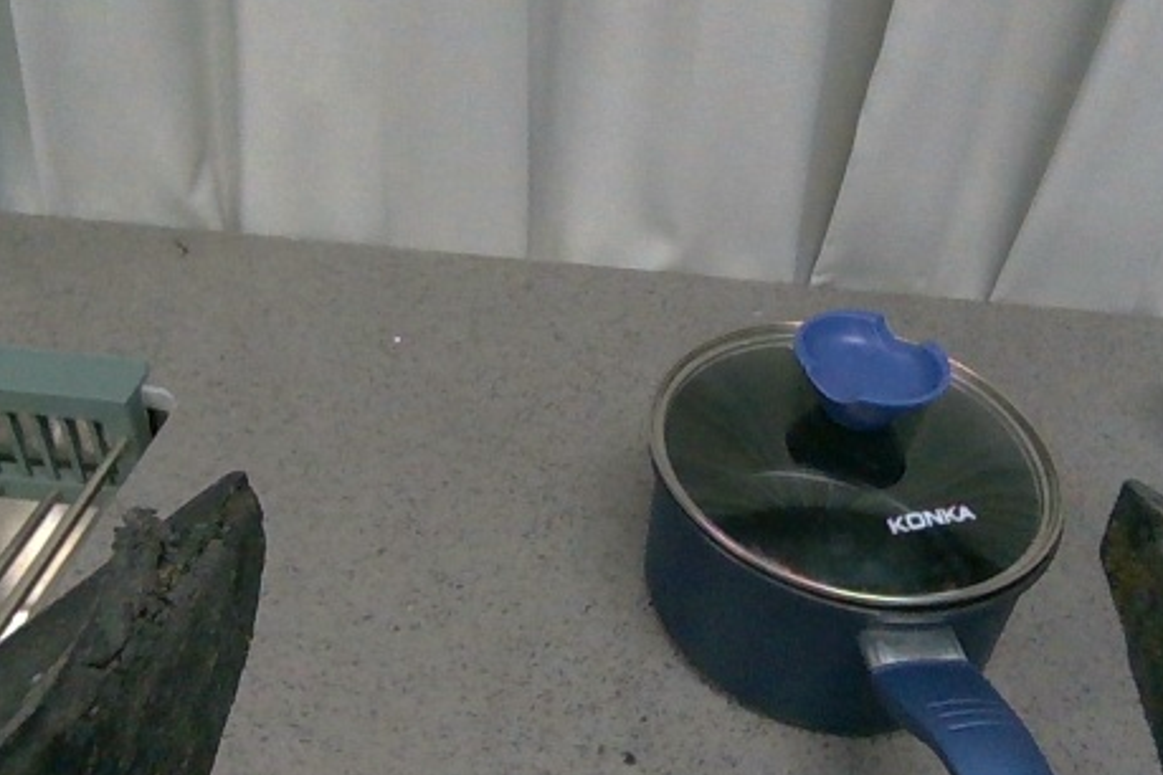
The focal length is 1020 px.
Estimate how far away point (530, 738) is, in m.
0.398
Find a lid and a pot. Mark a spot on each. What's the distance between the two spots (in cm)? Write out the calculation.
Lid: at (923, 512), depth ≈ 40.1 cm
Pot: at (781, 431), depth ≈ 43.8 cm
Gap across the image ≈ 5.7 cm
Depth gap = 43.8 − 40.1 = 3.7 cm
Straight-line distance = √(gap across the image² + depth gap²) = √(5.7² + 3.7²) = 6.8 cm
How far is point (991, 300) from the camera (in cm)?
71.1
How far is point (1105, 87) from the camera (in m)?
0.597
